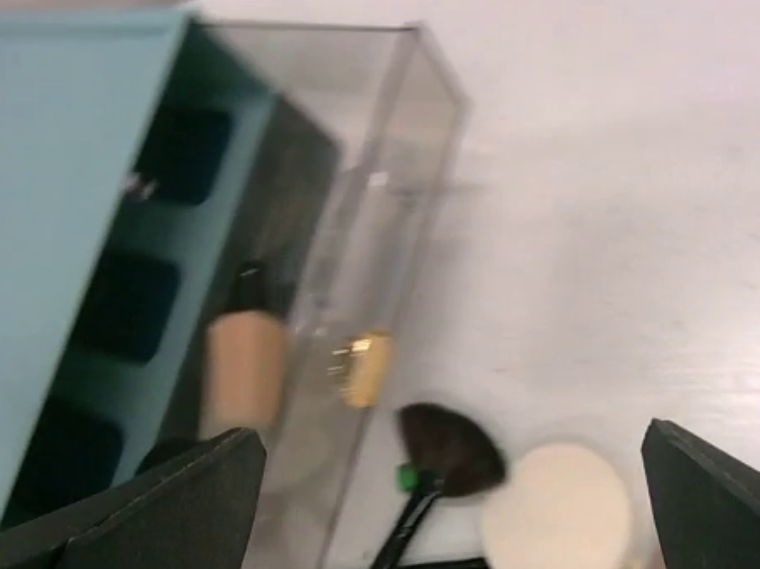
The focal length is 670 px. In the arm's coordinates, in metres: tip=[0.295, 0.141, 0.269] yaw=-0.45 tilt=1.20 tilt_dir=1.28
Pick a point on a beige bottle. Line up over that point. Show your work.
Beige bottle: pixel (247, 335)
Going straight down, the gripper lands at: (634, 504)
Error right in the image ≈ -0.180 m
Error up in the image ≈ 0.090 m
Image right, in the arm's axes = (cos(yaw), sin(yaw)) = (cos(-0.45), sin(-0.45)) = (0.900, -0.435)
Image up, in the arm's axes = (-sin(yaw), cos(yaw)) = (0.435, 0.900)
Move = error right × image right + error up × image up = -0.180 × (0.900, -0.435) + 0.090 × (0.435, 0.900) = (-0.123, 0.159) m
New position = tip + move = (0.295, 0.141) + (-0.123, 0.159) = (0.172, 0.300) m
Length of the move = √((-0.123)² + 0.159²) = 0.201 m
Lined up already (within 0.02 m)? 0.201 ≥ 0.02, so no
